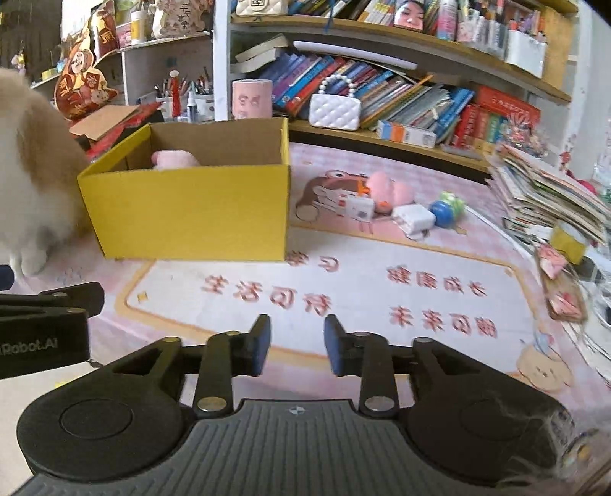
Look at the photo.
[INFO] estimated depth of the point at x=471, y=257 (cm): 36.4
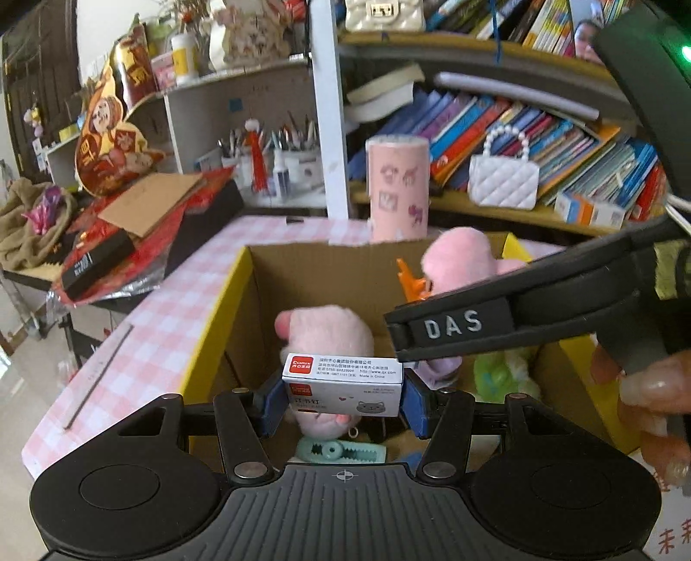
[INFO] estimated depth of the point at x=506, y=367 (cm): 20.9
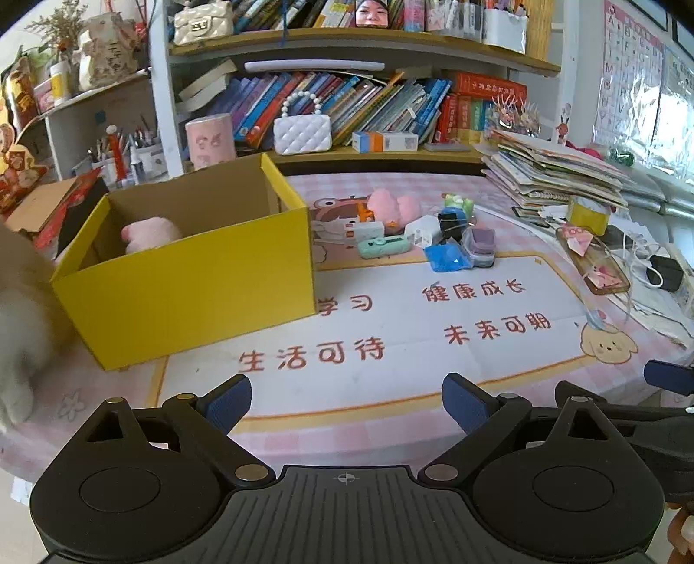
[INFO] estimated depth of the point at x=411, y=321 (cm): 32.7
